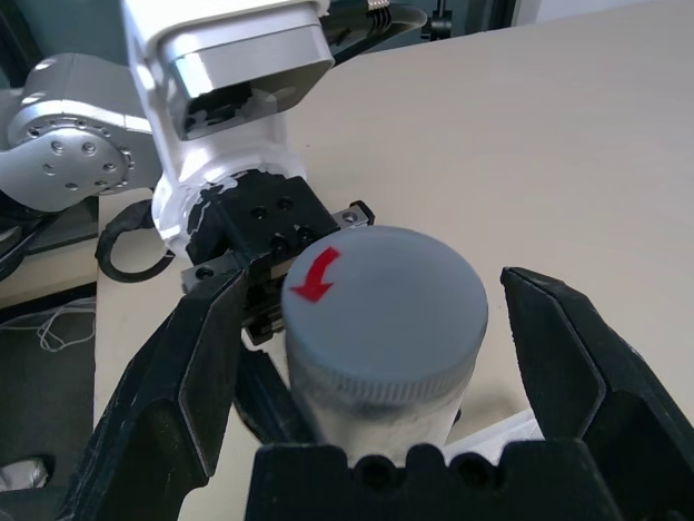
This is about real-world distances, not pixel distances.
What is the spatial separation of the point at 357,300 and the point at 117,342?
28.3cm

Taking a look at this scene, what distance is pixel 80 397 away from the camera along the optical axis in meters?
1.187

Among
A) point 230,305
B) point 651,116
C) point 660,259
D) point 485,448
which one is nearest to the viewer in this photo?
point 230,305

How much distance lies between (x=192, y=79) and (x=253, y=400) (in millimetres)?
96

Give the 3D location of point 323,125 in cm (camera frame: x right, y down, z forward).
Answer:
(-3.0, -17.0, 54.9)

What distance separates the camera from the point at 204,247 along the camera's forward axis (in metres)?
0.170

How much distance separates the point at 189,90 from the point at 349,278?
7.1 centimetres

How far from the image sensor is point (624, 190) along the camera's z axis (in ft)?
1.402

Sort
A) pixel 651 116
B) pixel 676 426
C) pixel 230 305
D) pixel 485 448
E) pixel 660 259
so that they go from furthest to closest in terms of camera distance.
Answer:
pixel 651 116 → pixel 660 259 → pixel 485 448 → pixel 230 305 → pixel 676 426

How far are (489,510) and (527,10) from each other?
5.600 ft

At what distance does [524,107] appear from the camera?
0.554 meters

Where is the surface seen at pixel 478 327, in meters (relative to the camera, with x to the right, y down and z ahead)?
(0.031, 0.016, 0.105)

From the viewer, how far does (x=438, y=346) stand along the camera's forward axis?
10.2cm

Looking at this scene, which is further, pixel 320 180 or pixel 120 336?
pixel 320 180

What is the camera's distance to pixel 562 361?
0.091 meters

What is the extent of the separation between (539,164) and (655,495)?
0.449m

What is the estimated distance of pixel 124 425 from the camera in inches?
2.91

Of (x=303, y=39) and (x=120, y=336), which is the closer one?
(x=303, y=39)

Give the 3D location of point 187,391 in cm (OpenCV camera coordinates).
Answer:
(-3.0, 2.5, 8.3)

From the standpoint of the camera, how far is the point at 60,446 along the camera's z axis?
1094 millimetres

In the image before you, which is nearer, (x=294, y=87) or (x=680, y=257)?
(x=294, y=87)

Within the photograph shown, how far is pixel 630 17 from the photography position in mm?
757

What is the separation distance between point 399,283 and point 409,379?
2.6 cm
